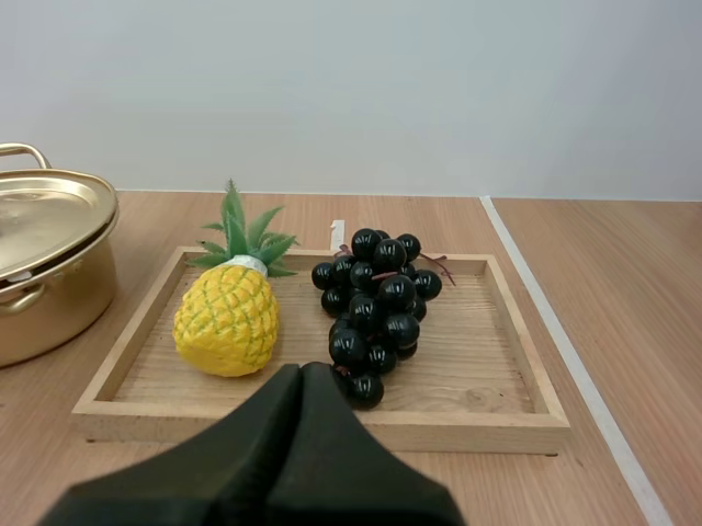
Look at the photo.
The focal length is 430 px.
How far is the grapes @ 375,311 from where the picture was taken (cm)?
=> It's roughly 24.0 centimeters from the lens.
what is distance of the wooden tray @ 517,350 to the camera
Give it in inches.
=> Close to 10.8 inches.
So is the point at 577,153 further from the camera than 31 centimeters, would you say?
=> yes
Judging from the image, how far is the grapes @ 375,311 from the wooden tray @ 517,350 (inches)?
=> Roughly 4.0 inches in a straight line.
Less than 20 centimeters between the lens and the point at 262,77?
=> no
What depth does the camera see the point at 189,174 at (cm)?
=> It's roughly 47.2 centimeters from the lens.
